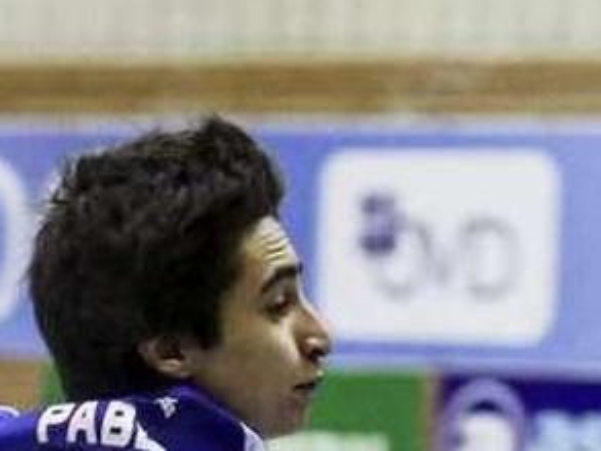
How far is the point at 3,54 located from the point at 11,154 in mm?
466

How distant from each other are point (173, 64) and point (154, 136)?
9.11m

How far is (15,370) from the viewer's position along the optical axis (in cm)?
1284

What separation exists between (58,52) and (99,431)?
31.3 ft

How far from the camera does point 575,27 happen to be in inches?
474

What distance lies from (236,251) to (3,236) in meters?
9.37

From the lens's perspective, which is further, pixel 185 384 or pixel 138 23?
pixel 138 23

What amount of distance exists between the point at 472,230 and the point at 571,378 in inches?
25.9

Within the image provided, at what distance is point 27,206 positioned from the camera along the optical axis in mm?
12865

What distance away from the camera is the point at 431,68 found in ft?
39.9

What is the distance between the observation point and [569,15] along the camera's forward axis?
475 inches

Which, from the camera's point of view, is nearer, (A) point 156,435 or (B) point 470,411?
(A) point 156,435

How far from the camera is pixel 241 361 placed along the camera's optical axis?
3.60 metres

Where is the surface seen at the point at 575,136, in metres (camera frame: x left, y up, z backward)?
(-0.98, 0.32, -11.83)

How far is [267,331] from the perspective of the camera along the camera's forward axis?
3.60 metres

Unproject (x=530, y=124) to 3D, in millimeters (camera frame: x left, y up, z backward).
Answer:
(-828, 367, -11919)

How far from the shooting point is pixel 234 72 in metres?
12.6

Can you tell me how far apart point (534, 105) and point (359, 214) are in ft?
2.50

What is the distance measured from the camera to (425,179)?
1206 centimetres

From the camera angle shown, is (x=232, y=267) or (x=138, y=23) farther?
(x=138, y=23)

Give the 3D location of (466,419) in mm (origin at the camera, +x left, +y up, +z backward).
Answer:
(-600, -702, -11924)
